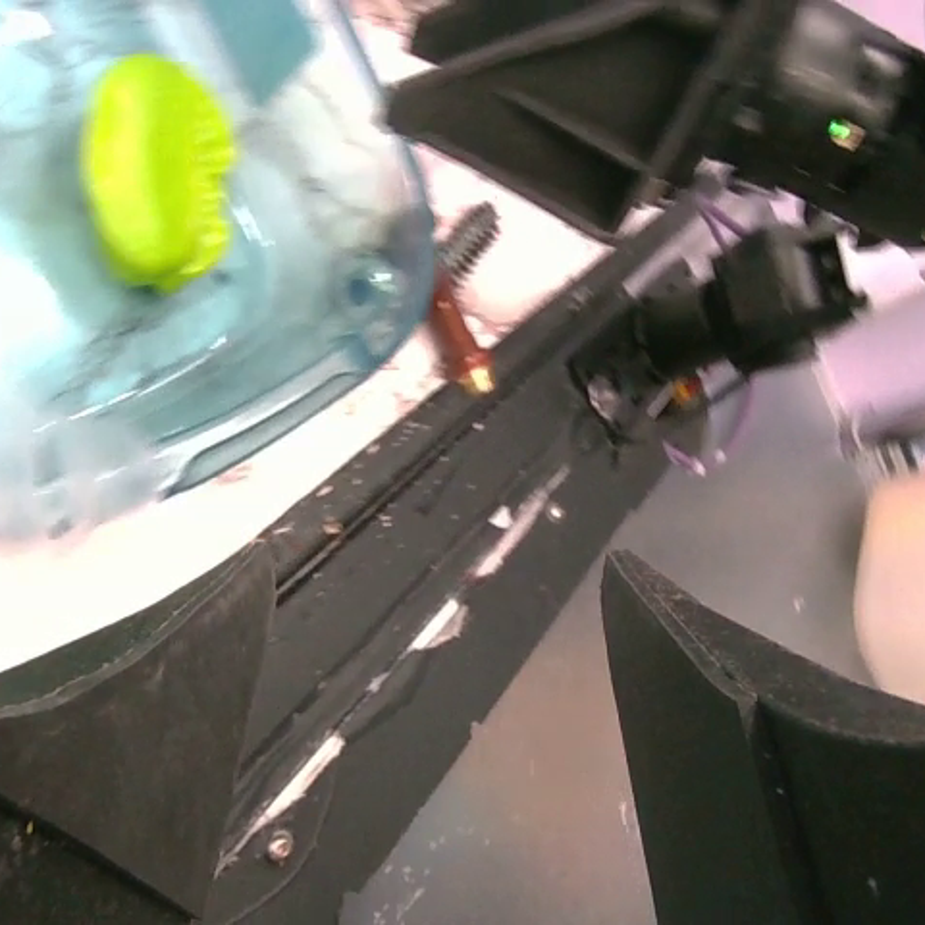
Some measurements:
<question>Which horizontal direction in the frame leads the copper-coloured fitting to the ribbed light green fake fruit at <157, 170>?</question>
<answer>left</answer>
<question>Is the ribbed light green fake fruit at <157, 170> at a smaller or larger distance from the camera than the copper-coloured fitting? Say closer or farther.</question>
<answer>closer</answer>
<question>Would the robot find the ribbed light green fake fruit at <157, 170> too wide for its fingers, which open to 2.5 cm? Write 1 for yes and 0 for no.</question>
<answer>1</answer>
